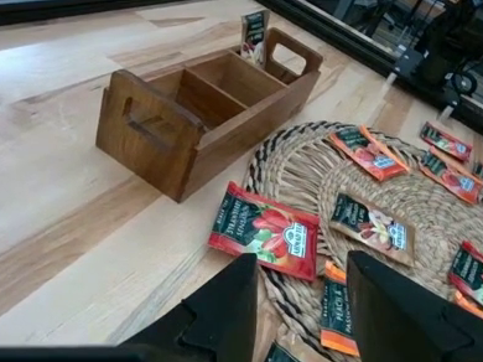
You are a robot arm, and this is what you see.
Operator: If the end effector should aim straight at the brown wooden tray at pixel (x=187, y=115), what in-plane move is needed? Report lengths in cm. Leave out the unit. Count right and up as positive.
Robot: -6.1, +2.0
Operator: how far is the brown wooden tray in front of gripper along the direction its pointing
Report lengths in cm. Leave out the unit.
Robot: 15.5
